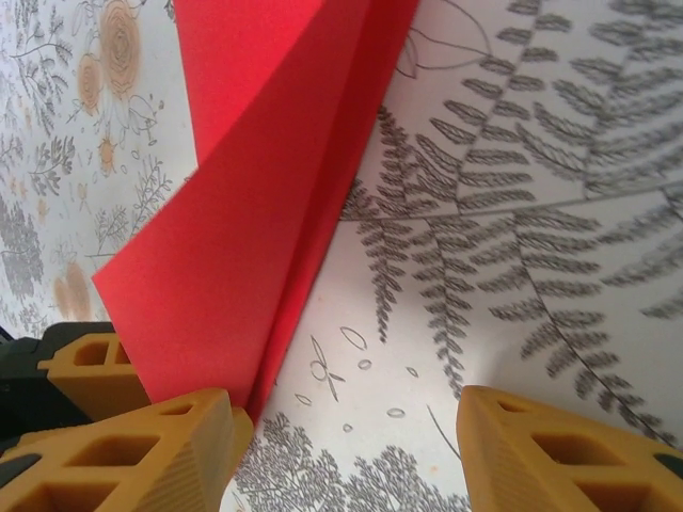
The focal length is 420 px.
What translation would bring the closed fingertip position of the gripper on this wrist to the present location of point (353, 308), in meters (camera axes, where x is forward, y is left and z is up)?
(0.026, -0.003, 0.019)

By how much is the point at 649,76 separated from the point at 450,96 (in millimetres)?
35

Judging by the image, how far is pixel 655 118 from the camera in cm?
6.8

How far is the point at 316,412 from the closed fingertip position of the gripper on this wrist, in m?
0.049

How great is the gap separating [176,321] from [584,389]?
3.78 inches

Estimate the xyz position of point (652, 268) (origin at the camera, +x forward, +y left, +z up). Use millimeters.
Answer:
(72, -54, -2)

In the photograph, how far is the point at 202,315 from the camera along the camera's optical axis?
11.1cm

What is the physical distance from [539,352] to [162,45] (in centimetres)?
16.9

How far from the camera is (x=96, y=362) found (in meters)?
0.151

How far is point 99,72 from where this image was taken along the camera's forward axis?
205 millimetres

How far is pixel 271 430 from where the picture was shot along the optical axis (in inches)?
6.17

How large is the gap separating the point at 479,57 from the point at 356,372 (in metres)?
0.087

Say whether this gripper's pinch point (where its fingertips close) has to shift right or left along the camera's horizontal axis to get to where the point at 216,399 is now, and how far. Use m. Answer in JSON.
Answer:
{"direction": "left", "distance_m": 0.026}

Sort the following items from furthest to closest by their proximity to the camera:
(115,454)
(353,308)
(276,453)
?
(276,453) → (353,308) → (115,454)

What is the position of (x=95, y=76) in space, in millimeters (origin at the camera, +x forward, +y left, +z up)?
(209, 124, 90)

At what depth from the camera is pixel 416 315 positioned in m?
0.106

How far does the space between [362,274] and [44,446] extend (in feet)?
0.251

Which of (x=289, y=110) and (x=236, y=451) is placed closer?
(x=289, y=110)

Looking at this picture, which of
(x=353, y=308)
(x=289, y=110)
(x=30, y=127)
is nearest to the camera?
(x=289, y=110)

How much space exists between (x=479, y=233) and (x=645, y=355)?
1.47 inches

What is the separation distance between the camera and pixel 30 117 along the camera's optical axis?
0.291 m

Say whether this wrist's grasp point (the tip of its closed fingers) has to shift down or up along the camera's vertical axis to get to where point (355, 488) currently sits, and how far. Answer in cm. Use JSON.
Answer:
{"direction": "down", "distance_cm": 3.9}

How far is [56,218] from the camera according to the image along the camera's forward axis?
290 millimetres

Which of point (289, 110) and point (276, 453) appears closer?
point (289, 110)

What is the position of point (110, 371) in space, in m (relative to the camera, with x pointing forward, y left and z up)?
(0.140, 0.078, -0.039)

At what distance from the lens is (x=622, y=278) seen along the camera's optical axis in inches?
2.96

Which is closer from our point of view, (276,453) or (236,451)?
(236,451)
